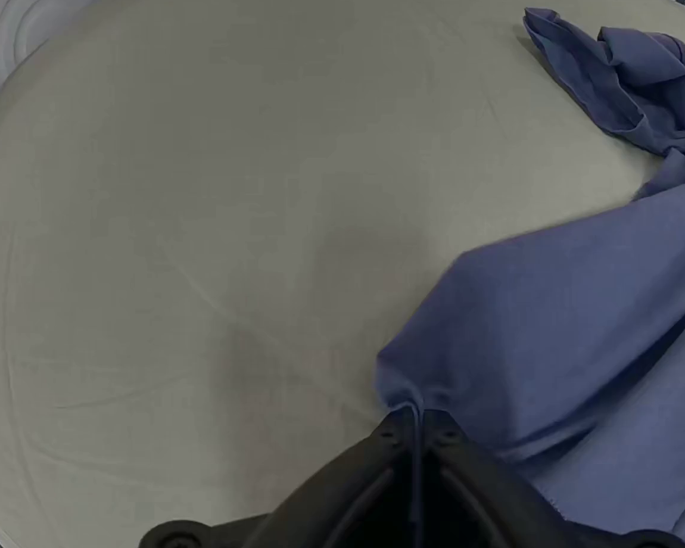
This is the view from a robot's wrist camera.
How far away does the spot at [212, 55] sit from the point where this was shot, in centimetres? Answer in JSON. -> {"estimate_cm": 24.9}
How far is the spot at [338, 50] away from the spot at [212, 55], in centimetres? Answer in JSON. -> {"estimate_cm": 11.6}
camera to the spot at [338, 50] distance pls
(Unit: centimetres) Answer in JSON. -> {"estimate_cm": 22.8}
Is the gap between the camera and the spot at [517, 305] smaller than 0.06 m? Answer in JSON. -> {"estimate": false}
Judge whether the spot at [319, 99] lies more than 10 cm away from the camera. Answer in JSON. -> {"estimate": true}
